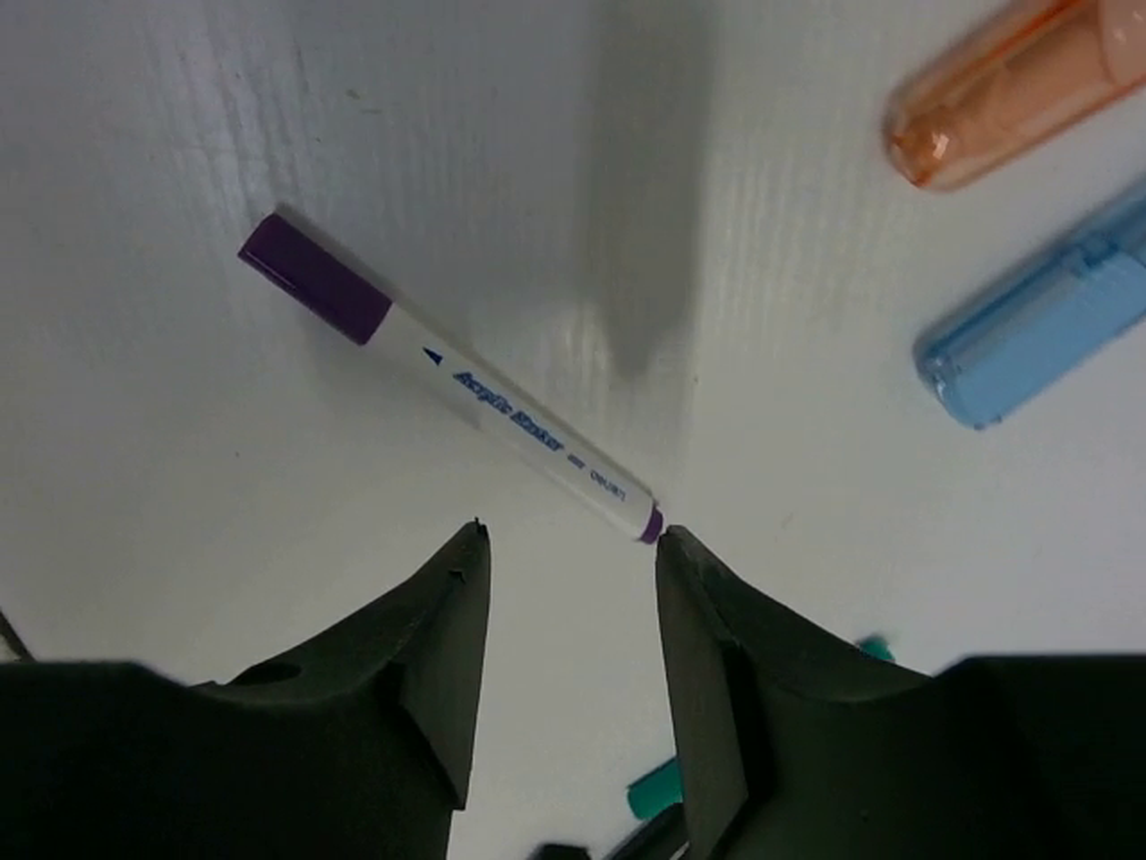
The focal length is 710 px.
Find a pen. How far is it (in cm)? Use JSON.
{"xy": [384, 326], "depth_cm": 15.4}
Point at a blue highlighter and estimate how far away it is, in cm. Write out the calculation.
Position in the image: (1028, 330)
Edges: (1023, 266), (1087, 356)
Span in pixels = sqrt((1087 - 1023)^2 + (356 - 266)^2) = 110 px
Physical span ≈ 2.6 cm
Distance = focal length * physical span / span in pixels = 710 * 2.6 / 110 = 16.8 cm
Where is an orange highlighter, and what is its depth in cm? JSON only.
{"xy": [1048, 63], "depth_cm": 12.7}
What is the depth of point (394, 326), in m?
0.156
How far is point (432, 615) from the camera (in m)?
0.095
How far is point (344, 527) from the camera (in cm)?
19.3
